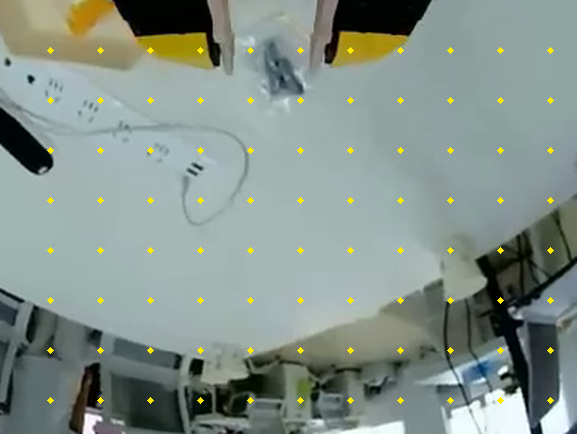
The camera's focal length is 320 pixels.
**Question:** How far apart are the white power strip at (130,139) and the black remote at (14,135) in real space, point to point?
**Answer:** 13.8 cm

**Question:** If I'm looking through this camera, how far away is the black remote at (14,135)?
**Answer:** 24.2 cm

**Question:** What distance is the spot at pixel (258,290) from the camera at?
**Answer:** 54.3 cm

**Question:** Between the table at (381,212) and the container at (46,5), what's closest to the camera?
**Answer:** the container

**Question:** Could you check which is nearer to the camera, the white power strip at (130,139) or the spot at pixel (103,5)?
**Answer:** the spot at pixel (103,5)

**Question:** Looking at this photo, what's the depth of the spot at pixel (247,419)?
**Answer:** 290.7 cm

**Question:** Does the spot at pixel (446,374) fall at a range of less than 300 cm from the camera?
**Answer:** yes

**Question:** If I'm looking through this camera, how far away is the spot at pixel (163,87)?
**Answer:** 25.2 cm

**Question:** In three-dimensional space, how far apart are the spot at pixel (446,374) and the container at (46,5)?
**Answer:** 235.6 cm

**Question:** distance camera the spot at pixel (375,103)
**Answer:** 28.5 cm

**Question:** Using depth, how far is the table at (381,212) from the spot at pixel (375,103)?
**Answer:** 16.3 cm

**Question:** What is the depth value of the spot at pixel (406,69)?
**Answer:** 25.8 cm

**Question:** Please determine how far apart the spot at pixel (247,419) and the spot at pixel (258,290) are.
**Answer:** 311.2 cm

